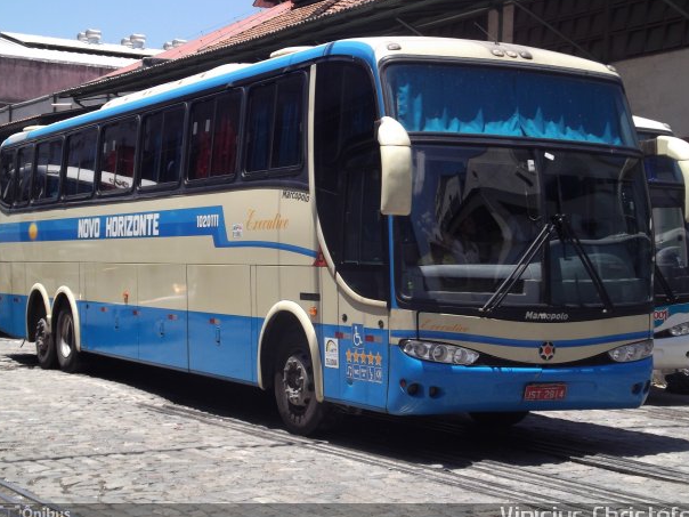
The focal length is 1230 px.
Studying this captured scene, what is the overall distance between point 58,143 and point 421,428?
8202 mm

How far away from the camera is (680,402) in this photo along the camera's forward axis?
14.7 meters

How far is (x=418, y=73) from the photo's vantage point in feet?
32.4

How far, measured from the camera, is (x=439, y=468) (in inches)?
369

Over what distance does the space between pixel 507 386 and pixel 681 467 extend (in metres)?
1.50

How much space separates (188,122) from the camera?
1337 centimetres

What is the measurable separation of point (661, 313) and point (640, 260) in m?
4.27

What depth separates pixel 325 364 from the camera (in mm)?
10517

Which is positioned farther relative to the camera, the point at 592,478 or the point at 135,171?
the point at 135,171

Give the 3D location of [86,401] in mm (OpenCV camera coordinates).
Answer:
(-2877, 1588, 13691)

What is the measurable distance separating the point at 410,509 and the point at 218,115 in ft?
19.9

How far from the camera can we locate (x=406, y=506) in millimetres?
7869

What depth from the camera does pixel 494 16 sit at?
2231cm

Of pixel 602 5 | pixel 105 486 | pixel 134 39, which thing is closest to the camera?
pixel 105 486

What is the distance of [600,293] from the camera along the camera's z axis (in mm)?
9885

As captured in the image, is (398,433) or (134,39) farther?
(134,39)

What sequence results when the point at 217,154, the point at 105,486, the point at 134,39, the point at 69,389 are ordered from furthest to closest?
1. the point at 134,39
2. the point at 69,389
3. the point at 217,154
4. the point at 105,486

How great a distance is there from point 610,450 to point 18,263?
11.1 m

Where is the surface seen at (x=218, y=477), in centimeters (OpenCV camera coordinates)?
(-91, 158, 885)

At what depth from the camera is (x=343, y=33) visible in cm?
2222

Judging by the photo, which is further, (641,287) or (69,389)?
(69,389)

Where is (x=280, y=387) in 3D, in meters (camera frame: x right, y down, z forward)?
(-0.60, 1.19, 11.38)

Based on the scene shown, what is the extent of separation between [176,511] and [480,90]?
14.3ft
